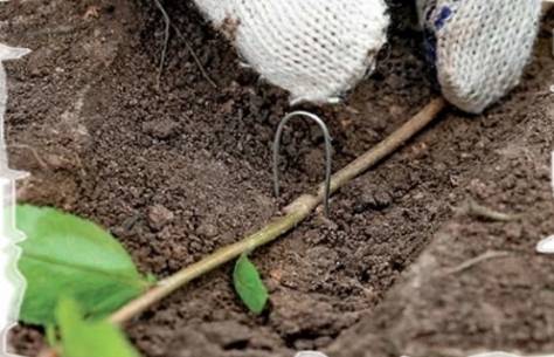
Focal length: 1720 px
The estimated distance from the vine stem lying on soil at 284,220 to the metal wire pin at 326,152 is 1.1 inches.
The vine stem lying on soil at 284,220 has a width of 0.2 inches.
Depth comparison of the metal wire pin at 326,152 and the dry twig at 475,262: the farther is the metal wire pin.
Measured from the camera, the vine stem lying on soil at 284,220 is 22.2 inches away.
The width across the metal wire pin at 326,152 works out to 0.8 inches.
